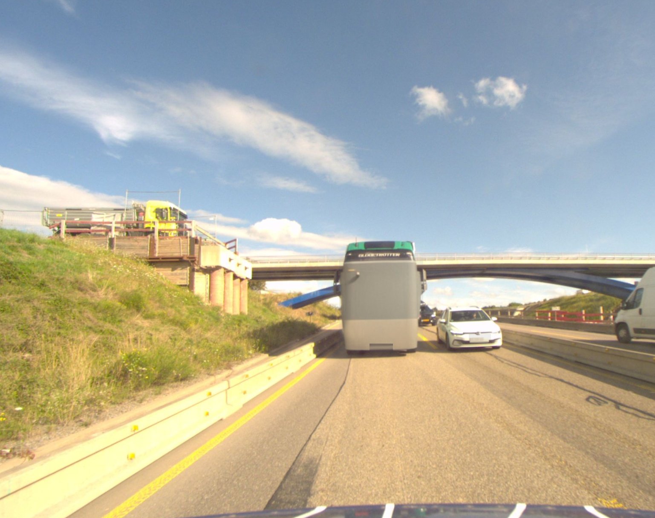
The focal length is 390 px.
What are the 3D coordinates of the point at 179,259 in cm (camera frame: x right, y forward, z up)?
(-869, 2574, -18)

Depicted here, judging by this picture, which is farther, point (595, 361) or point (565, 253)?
point (565, 253)

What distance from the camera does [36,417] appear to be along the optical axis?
6.04 metres

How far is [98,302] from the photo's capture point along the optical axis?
16.5 m

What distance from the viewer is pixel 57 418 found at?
6054mm

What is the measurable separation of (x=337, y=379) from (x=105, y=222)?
2360 centimetres

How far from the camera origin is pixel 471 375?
27.8 feet

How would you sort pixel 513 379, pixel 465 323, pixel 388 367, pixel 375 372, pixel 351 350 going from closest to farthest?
pixel 513 379 → pixel 375 372 → pixel 388 367 → pixel 351 350 → pixel 465 323

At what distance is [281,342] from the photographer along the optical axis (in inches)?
660

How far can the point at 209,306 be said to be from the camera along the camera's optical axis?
78.4ft

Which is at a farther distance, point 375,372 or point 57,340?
point 57,340

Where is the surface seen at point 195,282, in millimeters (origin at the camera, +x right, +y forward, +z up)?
(-7800, 25630, -1600)

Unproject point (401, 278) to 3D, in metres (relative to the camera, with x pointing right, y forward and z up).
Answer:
(2.66, 13.20, -0.69)

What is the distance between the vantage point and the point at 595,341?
1406cm

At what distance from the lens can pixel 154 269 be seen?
26.0m

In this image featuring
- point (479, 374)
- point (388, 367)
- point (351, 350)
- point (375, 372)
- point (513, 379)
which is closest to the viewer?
point (513, 379)

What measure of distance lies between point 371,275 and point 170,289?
48.1ft

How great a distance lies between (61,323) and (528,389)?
1367 centimetres

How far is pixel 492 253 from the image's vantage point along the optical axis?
50117mm

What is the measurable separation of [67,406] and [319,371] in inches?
211

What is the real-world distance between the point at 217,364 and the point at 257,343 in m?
3.74

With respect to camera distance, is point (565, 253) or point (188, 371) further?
point (565, 253)

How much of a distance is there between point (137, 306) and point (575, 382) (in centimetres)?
1599
